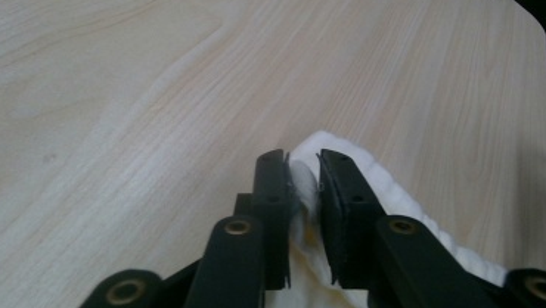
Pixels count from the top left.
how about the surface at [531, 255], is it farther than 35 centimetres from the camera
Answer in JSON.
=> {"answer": false}
